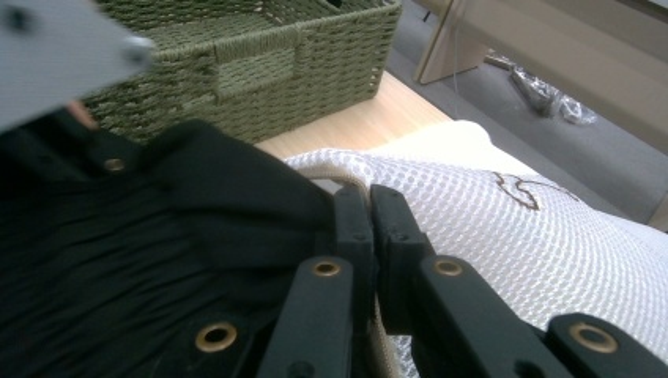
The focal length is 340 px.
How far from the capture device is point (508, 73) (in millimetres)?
2349

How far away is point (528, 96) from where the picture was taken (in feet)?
7.014

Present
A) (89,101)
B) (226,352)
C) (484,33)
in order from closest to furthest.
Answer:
1. (226,352)
2. (89,101)
3. (484,33)

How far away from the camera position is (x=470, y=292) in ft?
0.203

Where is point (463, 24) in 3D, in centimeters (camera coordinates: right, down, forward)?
(66.3, -83.5, 173.1)

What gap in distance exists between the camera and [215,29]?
506mm

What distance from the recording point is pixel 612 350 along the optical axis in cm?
5.1

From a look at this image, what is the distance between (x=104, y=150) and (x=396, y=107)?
38.9 centimetres

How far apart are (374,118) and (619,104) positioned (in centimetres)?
127.6

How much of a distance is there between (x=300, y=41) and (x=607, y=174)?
2.059m

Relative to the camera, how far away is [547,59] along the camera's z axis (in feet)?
4.620

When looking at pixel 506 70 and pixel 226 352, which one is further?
pixel 506 70

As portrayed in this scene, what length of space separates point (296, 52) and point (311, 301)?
314 mm

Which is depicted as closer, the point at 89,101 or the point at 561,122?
the point at 89,101

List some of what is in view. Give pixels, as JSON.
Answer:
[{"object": "black garment", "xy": [118, 237]}]

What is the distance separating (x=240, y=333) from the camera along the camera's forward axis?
0.185 feet

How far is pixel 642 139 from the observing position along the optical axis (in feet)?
3.955

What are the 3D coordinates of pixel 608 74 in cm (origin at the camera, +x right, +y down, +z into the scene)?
(99.5, -41.2, 122.8)
